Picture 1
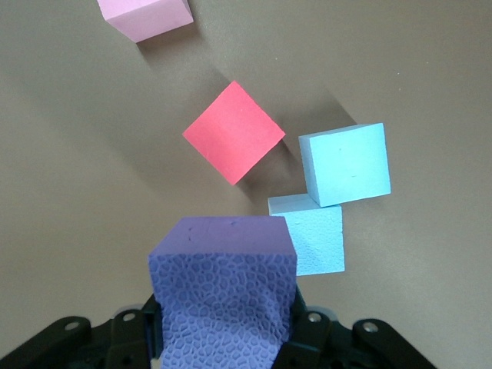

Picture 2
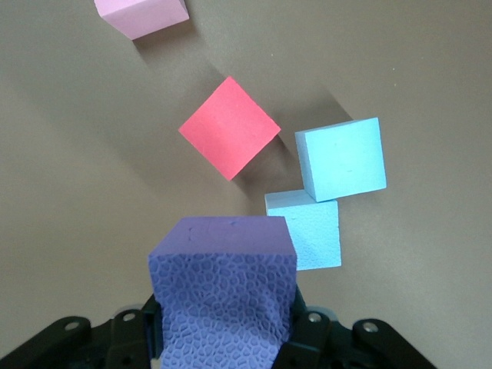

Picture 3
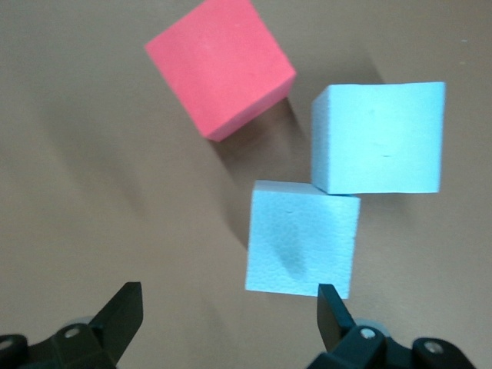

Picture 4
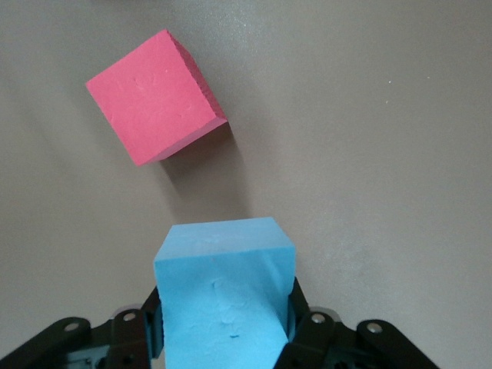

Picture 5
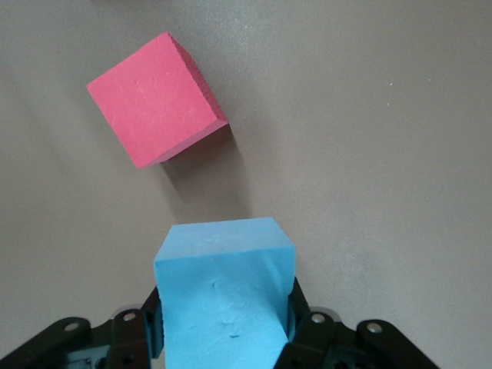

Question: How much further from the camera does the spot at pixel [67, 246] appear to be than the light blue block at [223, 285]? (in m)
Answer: 0.14m

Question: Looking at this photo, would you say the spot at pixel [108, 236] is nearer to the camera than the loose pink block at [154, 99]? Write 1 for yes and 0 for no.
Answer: 0

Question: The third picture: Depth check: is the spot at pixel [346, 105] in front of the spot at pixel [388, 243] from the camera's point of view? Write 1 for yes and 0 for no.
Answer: 1

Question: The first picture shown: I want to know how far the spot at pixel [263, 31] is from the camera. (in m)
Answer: 0.28m

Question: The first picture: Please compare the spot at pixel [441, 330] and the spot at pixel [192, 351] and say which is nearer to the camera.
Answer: the spot at pixel [192, 351]

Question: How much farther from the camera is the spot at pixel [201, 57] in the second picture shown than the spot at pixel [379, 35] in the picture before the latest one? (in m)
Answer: 0.07m

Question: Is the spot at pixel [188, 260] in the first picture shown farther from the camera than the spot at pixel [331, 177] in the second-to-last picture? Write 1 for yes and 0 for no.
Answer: 0

